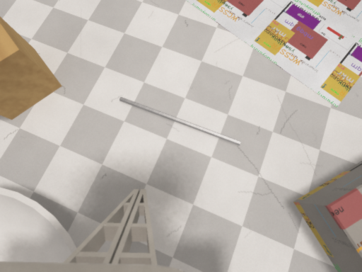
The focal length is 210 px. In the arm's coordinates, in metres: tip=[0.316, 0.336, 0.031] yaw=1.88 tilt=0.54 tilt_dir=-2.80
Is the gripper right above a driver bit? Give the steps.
Driver bit: at (180, 121)
Where the gripper would land: (141, 192)
Offset right in the image ≈ 0.023 m
Offset up in the image ≈ 0.045 m
Image right, in the arm's axes = (cos(yaw), sin(yaw)) = (cos(1.88), sin(1.88)) = (-0.304, 0.953)
Image up, in the arm's axes = (-sin(yaw), cos(yaw)) = (-0.953, -0.304)
Move = offset right × image right + offset up × image up = 0.023 × (-0.304, 0.953) + 0.045 × (-0.953, -0.304) = (-0.050, 0.008) m
Goal = tip + move = (0.316, 0.336) + (-0.050, 0.008) = (0.266, 0.344) m
Length of the move = √((-0.050)² + 0.008²) = 0.051 m
Lined up (within 0.02 m)? 0.051 ≥ 0.02, so no
